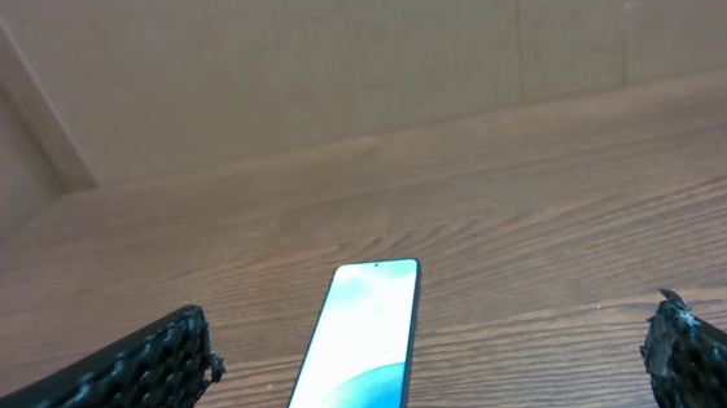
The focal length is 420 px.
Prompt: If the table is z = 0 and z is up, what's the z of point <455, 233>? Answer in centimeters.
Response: 0.0

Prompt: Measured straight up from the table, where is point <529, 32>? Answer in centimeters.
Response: 9.7

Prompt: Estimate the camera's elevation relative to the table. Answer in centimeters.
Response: 24.3

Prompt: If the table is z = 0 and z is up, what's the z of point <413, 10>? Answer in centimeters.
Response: 15.5

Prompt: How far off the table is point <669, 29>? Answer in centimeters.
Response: 6.4

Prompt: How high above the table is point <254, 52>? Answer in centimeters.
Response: 14.5

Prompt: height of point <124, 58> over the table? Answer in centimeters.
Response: 17.2

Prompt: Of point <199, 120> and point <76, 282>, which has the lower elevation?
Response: point <76, 282>

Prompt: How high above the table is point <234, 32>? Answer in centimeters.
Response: 17.4

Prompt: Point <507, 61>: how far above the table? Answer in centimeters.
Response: 6.4

